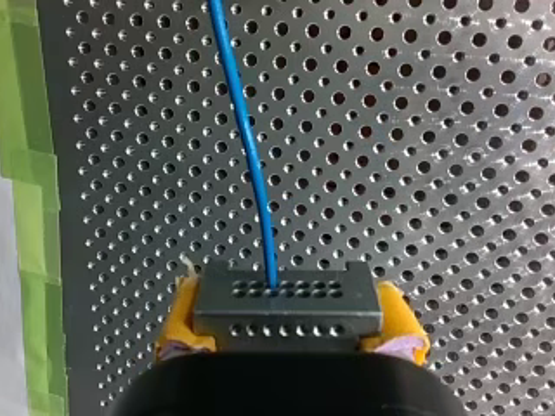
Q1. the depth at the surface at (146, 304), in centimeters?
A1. 43.2 cm

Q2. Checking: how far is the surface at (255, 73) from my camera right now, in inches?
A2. 13.8 in

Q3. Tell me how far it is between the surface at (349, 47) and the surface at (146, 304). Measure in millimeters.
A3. 258 mm

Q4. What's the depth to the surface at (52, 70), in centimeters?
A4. 38.2 cm

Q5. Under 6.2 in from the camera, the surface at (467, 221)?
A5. nope

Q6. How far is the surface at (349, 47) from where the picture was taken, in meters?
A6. 0.332 m

